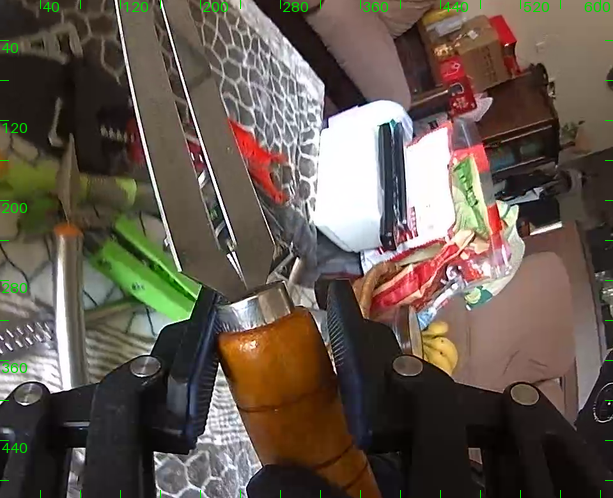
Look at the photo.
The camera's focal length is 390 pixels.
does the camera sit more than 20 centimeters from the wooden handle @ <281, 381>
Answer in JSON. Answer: {"result": false}
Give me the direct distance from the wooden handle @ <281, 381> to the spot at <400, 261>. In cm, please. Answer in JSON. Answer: {"result_cm": 54.3}
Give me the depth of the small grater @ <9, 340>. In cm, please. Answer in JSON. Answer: {"result_cm": 17.3}
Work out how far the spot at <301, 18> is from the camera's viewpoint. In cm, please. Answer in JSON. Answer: {"result_cm": 99.1}
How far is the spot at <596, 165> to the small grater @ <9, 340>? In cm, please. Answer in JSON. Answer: {"result_cm": 418.4}
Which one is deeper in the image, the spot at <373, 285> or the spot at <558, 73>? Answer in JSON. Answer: {"result": "spot at <558, 73>"}
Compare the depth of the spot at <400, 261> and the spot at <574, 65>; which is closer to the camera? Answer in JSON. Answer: {"result": "spot at <400, 261>"}
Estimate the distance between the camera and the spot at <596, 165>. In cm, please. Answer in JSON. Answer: {"result_cm": 300.4}
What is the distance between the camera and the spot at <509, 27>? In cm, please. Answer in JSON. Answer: {"result_cm": 184.6}
